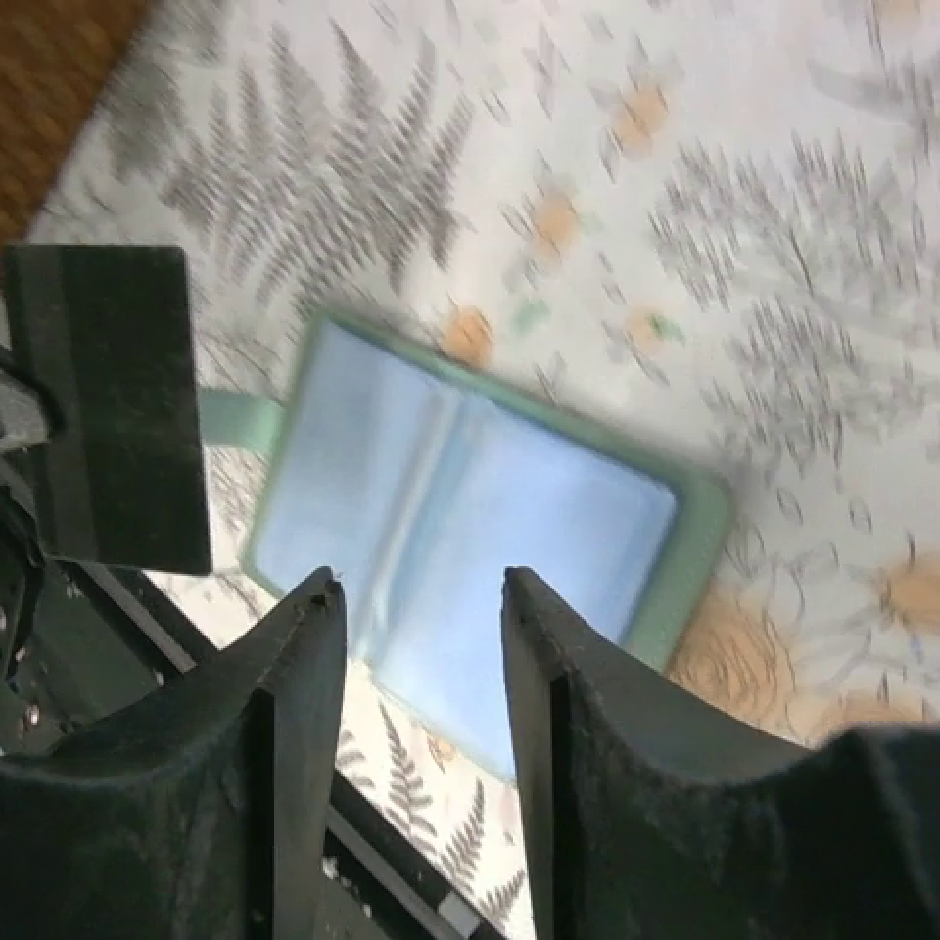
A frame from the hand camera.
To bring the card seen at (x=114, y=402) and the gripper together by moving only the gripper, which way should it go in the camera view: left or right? left
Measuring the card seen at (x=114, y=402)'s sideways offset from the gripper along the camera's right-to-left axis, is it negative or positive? positive
